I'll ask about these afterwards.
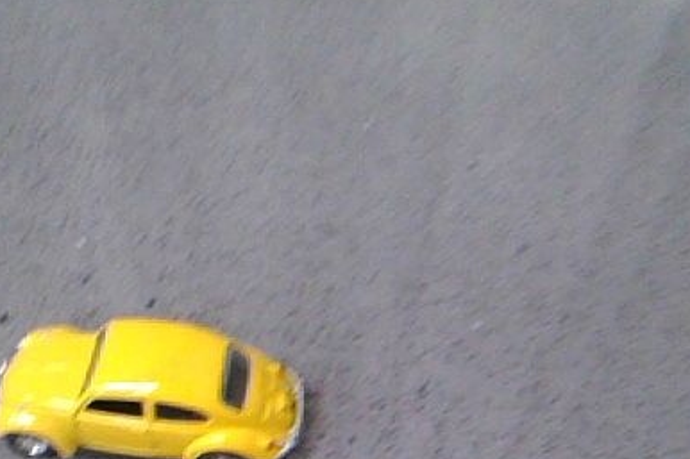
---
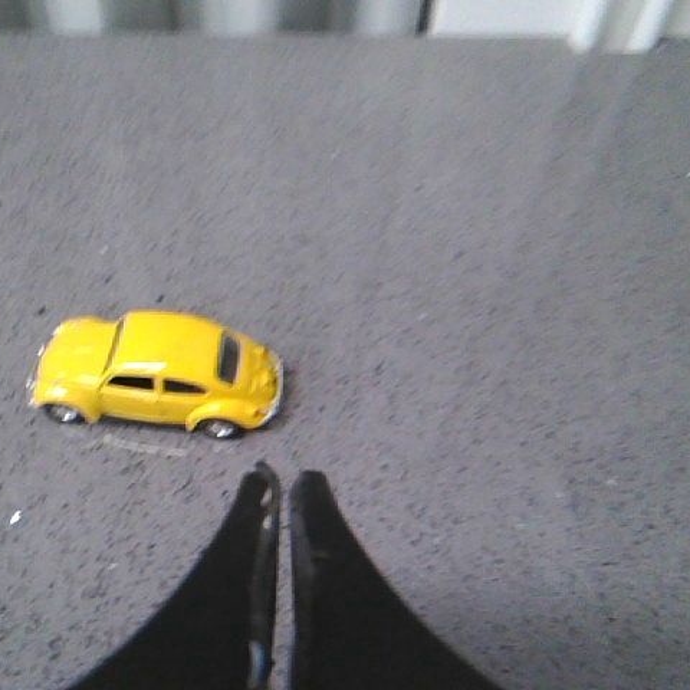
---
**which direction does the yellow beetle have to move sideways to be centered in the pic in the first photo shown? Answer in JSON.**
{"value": "right"}

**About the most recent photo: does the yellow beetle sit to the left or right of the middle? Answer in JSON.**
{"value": "left"}

